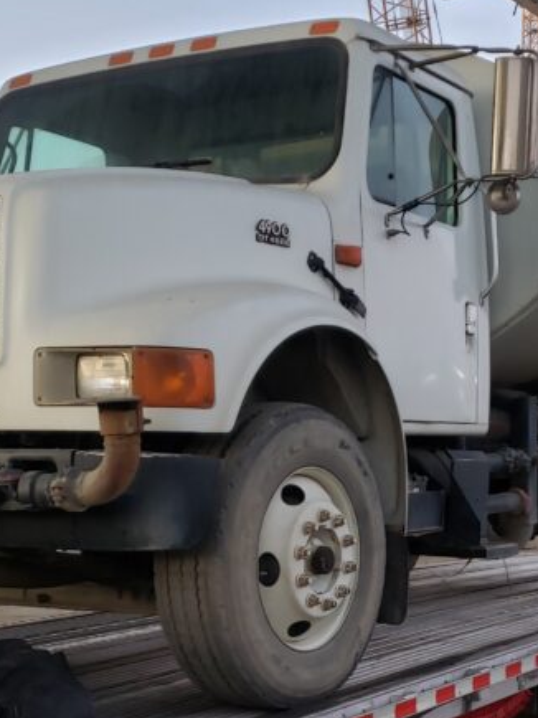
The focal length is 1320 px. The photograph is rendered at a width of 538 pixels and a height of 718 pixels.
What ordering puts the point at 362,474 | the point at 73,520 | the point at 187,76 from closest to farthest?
the point at 73,520 < the point at 362,474 < the point at 187,76

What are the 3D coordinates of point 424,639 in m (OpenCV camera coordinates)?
(0.70, 1.27, 5.87)

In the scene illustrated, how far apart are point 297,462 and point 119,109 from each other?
2.01 m

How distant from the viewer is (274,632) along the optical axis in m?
4.25

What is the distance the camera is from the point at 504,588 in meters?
8.35

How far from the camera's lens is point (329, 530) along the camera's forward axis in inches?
177

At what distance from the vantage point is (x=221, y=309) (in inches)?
164

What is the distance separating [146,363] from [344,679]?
1.38 metres

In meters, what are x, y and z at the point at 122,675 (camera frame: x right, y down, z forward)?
(-0.58, 1.24, 5.14)

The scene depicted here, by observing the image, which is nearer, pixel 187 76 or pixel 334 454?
pixel 334 454

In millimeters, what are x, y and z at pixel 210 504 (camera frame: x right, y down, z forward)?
(-176, 438, 3981)

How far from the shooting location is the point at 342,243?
5017 millimetres

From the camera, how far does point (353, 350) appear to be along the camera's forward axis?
5091mm

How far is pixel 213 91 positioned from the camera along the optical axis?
547 cm

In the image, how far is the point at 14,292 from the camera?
4.05 meters

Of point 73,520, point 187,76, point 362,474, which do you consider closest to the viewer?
point 73,520

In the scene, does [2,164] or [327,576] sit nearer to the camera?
[327,576]

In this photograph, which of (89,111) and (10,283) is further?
(89,111)

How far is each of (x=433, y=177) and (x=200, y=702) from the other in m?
2.53

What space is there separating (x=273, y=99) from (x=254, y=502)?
6.19 ft

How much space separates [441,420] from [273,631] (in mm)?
1717

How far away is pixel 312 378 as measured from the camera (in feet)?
16.8

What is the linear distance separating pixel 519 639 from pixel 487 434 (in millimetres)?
1286
